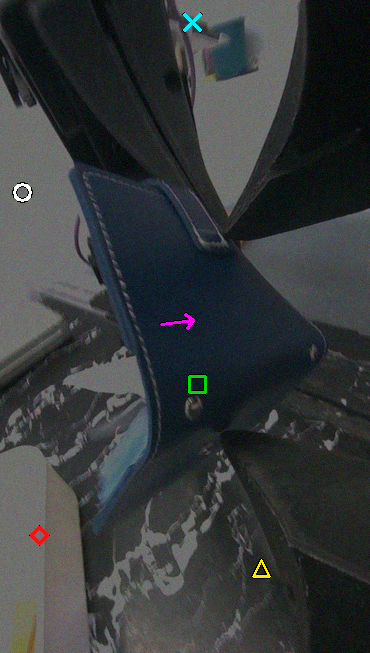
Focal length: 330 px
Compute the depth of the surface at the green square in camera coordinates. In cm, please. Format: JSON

{"result_cm": 9.6}

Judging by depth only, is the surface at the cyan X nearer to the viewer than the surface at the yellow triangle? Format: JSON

{"result": false}

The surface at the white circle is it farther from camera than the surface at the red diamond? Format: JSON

{"result": true}

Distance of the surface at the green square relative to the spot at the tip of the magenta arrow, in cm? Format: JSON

{"result_cm": 2.0}

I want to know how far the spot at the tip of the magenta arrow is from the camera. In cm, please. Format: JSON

{"result_cm": 10.2}

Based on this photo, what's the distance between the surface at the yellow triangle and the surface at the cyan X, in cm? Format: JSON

{"result_cm": 84.0}

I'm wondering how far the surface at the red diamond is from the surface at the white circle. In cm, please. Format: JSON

{"result_cm": 67.6}

